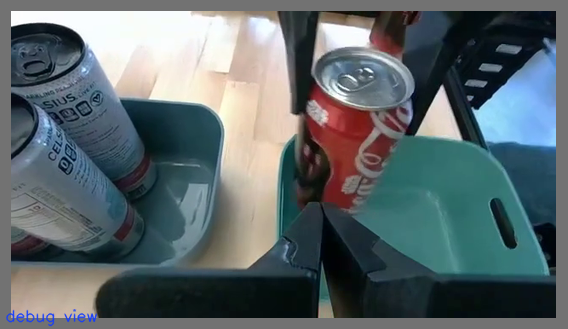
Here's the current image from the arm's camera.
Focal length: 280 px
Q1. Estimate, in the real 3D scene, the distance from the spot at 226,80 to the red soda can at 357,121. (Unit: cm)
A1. The distance separating the spot at 226,80 and the red soda can at 357,121 is roughly 29.1 centimetres.

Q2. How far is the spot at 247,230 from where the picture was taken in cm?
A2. The range from the camera to the spot at 247,230 is 27.8 centimetres.

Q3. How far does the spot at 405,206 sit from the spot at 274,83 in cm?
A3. The segment joining the spot at 274,83 and the spot at 405,206 has a length of 23.7 centimetres.

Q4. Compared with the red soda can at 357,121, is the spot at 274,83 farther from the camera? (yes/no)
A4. yes

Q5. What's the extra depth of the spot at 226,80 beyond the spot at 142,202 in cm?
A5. The camera's distance to the spot at 226,80 is greater than its distance to the spot at 142,202 by 10.6 centimetres.

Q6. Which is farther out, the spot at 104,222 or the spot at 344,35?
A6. Between the spot at 104,222 and the spot at 344,35, the object deeper in the scene is the spot at 344,35.

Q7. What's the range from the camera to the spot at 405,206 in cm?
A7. From the viewpoint of this photo, the spot at 405,206 is 31.1 centimetres away.

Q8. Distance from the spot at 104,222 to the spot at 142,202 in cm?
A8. The Euclidean distance from the spot at 142,202 to the spot at 104,222 measures 8.2 centimetres.

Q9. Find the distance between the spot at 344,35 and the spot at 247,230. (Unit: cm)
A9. Measured point to point, the spot at 344,35 and the spot at 247,230 are 36.9 centimetres apart.

